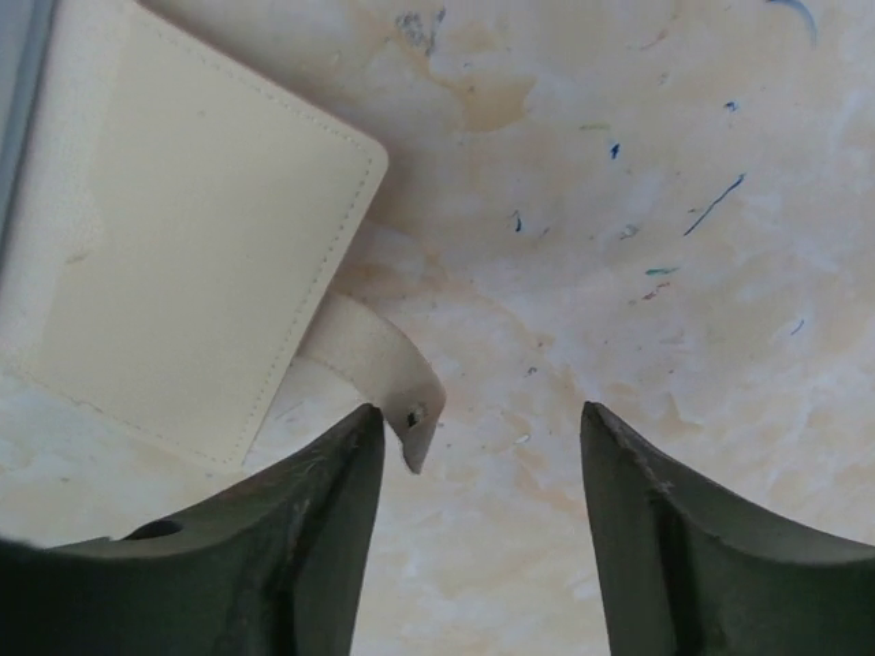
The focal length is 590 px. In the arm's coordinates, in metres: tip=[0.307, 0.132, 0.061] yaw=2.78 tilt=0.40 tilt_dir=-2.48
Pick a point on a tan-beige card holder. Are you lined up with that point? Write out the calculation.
Tan-beige card holder: pixel (197, 183)
Going straight down, the gripper lands at: (452, 326)
Offset right in the picture ≈ -0.060 m
Offset up in the picture ≈ 0.054 m
Picture right, in the arm's axes = (cos(yaw), sin(yaw)) = (cos(2.78), sin(2.78)) = (-0.935, 0.354)
Picture up, in the arm's axes = (-sin(yaw), cos(yaw)) = (-0.354, -0.935)
Move = offset right · picture right + offset up · picture up = -0.060 · (-0.935, 0.354) + 0.054 · (-0.354, -0.935) = (0.037, -0.072) m
Target = tip + move = (0.307, 0.132) + (0.037, -0.072) = (0.344, 0.060) m
Distance to move = √(0.037² + (-0.072)²) = 0.081 m
Lined up (within 0.02 m)? 0.081 ≥ 0.02, so no
